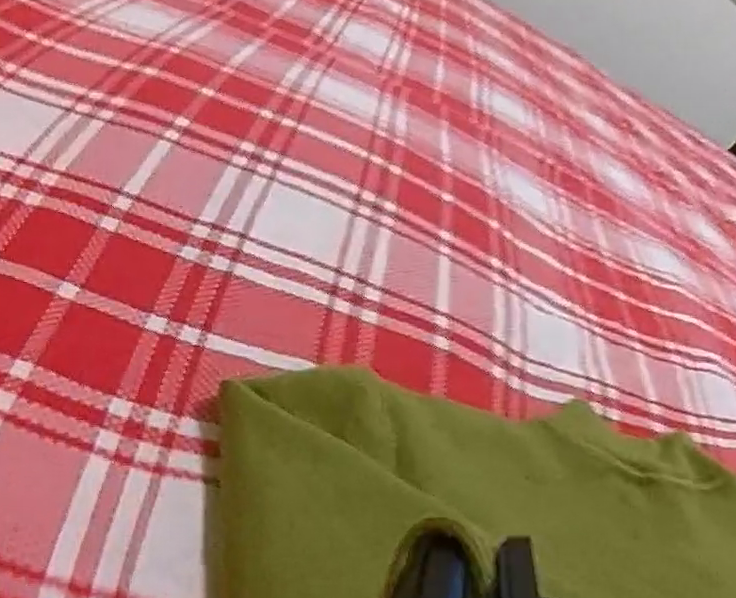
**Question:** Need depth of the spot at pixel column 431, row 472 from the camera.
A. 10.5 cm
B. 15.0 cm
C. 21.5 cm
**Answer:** C.

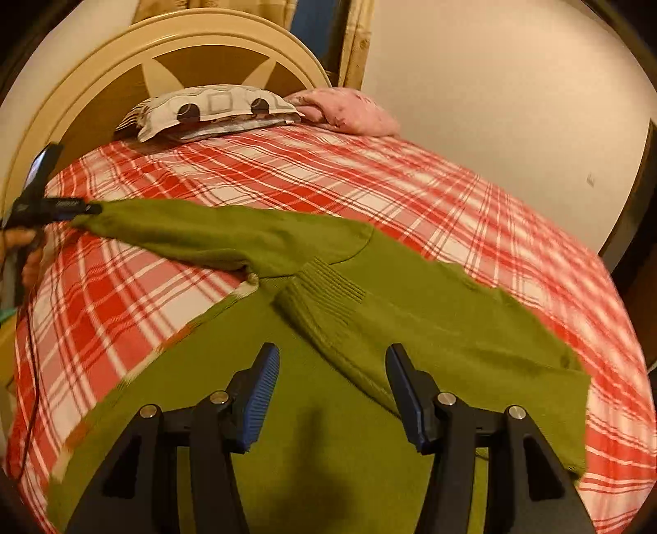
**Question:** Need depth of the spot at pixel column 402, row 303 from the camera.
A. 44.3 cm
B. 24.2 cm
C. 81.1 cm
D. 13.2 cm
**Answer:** B.

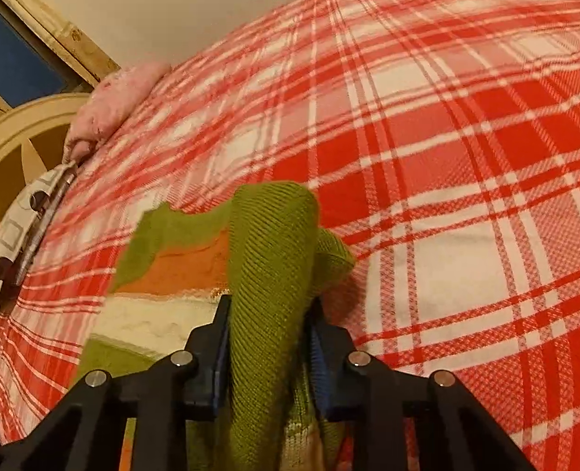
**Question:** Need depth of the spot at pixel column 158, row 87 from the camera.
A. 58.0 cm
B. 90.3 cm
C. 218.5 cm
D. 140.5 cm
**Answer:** B.

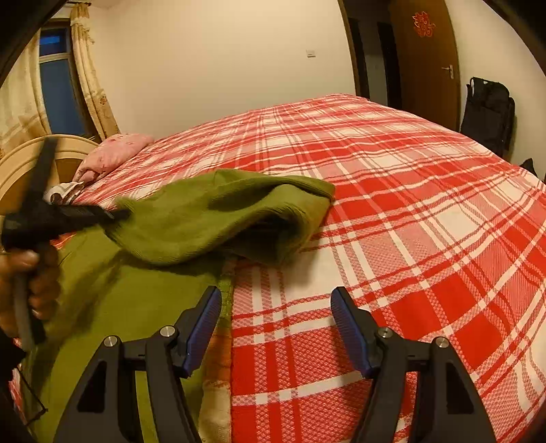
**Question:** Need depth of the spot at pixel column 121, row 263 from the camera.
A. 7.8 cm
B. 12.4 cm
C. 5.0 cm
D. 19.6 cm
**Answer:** D.

